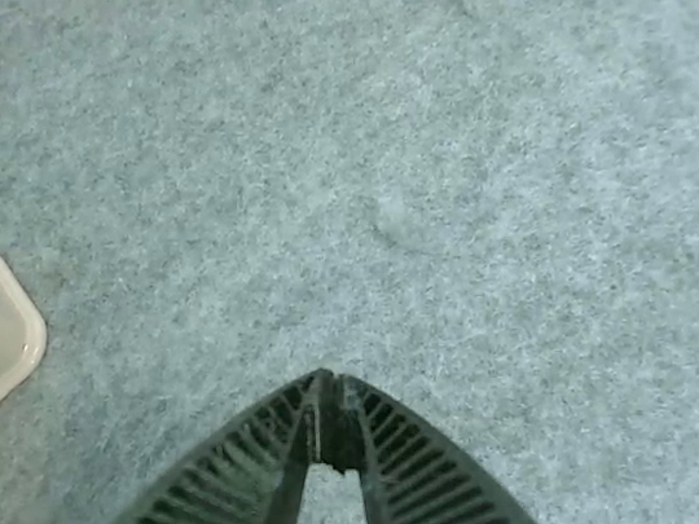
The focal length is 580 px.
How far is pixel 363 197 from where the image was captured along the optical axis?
233 millimetres

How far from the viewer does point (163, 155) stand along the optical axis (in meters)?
0.266

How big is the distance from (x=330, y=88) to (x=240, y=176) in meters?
0.055

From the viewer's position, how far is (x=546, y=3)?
0.245m

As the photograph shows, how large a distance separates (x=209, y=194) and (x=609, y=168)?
0.160 m

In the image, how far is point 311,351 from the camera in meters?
0.214

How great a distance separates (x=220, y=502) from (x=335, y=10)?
0.239 metres

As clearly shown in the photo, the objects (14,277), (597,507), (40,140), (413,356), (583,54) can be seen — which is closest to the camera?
(597,507)

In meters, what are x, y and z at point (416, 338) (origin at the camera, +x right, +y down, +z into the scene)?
(0.024, 0.027, 0.205)

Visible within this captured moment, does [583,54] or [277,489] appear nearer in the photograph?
[277,489]

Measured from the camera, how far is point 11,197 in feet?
0.919

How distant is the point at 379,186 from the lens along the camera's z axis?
0.763 feet

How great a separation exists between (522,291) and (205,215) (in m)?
0.134

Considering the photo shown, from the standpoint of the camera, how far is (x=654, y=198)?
0.657 feet

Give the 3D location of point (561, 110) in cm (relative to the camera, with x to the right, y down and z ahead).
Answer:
(8.2, -5.9, 22.5)

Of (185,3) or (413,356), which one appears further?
(185,3)

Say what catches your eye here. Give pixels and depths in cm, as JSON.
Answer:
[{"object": "carpet", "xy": [461, 161], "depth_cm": 22.8}]

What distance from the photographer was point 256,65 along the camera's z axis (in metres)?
0.271
